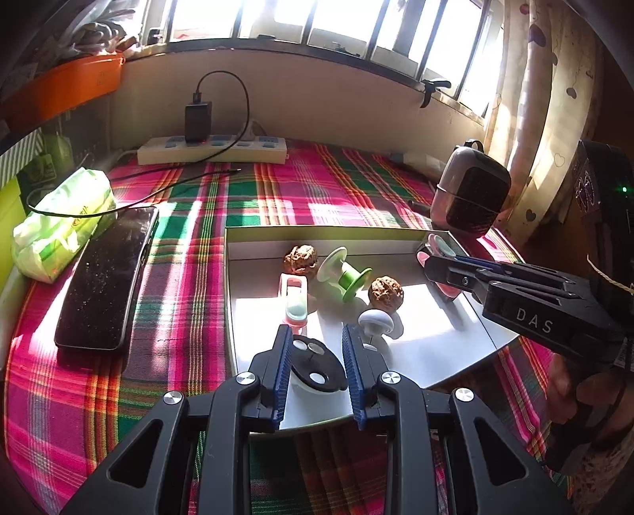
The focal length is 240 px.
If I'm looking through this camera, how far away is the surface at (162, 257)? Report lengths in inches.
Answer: It's about 7.4 inches away.
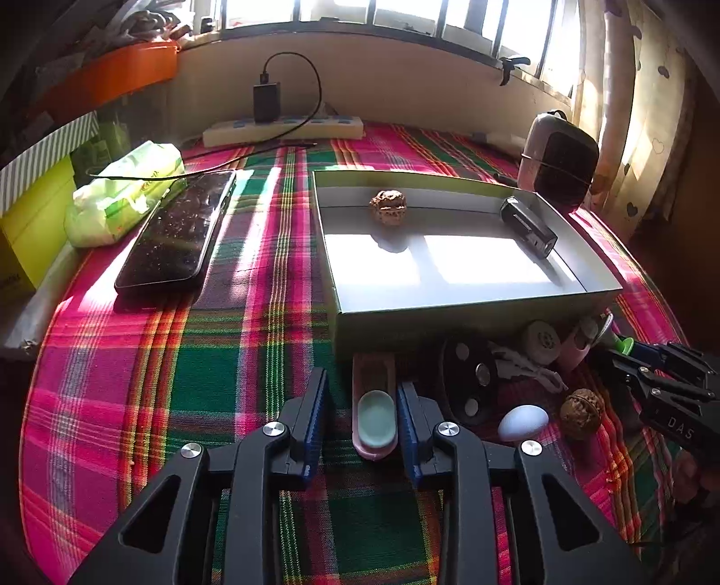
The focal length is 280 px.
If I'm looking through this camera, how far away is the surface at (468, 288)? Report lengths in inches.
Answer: It's about 7.1 inches away.
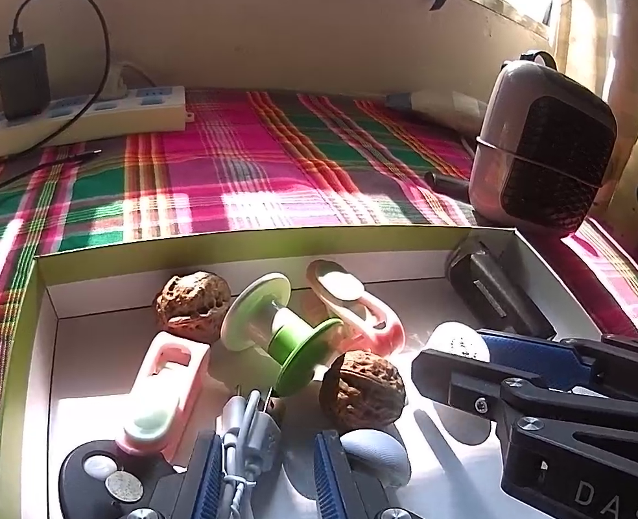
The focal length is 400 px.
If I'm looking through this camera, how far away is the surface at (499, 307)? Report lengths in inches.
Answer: It's about 7.0 inches away.
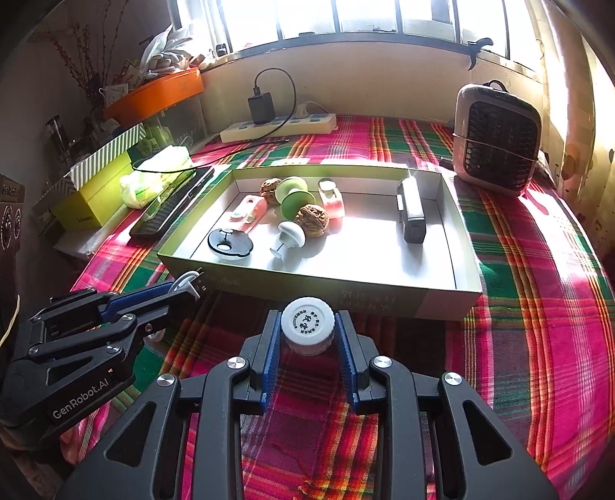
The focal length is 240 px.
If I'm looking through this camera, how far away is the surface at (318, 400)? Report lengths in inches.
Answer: It's about 4.8 inches away.
